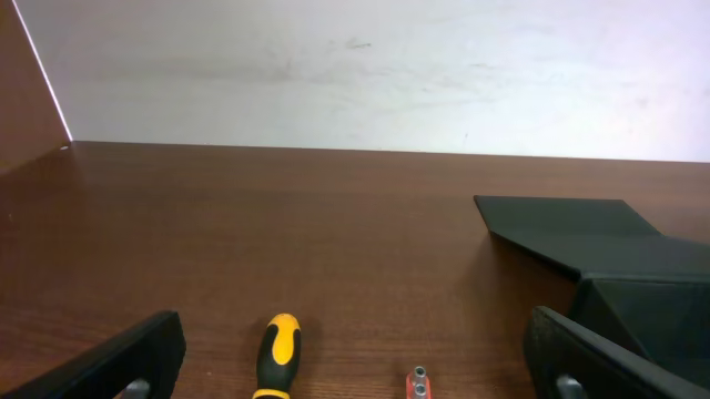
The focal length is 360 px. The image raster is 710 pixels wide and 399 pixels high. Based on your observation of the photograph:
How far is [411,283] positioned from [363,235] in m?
0.089

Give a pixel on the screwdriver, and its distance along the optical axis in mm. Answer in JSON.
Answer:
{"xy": [277, 348], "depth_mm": 249}

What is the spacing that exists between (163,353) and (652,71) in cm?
71.4

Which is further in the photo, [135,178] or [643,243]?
[135,178]

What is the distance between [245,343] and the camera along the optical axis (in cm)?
28.8

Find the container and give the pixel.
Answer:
[621,261]

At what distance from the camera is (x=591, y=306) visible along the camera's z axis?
0.783ft

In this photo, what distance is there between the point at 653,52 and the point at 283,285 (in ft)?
2.039

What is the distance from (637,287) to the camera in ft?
0.797

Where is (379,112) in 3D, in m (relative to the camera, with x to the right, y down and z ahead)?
(0.039, -0.145, 0.593)

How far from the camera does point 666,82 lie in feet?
1.803

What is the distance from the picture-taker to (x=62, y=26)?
21.83 inches

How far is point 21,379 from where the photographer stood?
0.849ft

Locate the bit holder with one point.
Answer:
[418,384]

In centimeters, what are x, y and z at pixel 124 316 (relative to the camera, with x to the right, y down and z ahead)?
(-20.1, 10.1, 30.9)

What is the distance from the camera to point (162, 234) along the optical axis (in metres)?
0.412

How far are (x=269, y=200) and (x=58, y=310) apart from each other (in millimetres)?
242

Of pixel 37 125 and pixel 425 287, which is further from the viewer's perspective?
pixel 37 125

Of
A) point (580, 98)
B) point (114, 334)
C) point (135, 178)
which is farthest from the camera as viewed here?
point (580, 98)

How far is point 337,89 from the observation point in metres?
0.578
